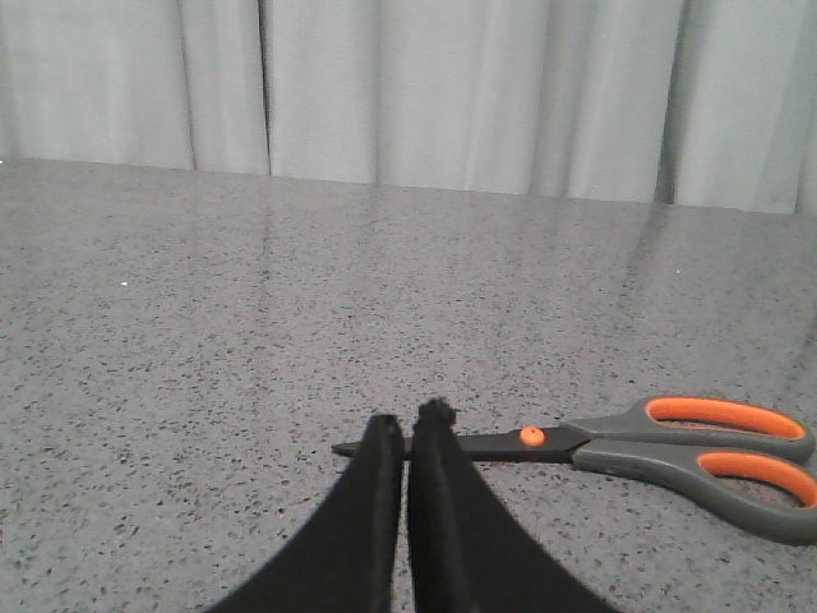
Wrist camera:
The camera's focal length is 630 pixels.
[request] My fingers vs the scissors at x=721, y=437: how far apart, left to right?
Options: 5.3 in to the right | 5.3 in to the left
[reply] 5.3 in to the right
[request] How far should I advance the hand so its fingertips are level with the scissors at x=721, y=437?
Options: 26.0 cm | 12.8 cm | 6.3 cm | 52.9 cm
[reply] 12.8 cm
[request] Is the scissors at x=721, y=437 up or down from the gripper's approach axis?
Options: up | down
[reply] down
